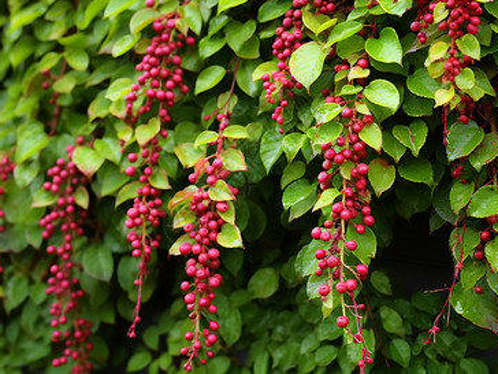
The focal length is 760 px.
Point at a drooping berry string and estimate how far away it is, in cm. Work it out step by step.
Pixel: (148, 155)
Opposite edges: (132, 336), (153, 2)
Size in the image = sqrt((153 - 132)**2 + (336 - 2)**2) = 335 px
True size ~ 36.3 cm
Depth = focal length * true size / size in the image = 760 * 36.3 / 335 = 82.4 cm
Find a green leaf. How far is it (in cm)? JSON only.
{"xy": [478, 306], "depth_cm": 70.9}
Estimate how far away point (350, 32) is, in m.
0.708
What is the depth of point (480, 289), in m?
0.708
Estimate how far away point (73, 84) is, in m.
0.940
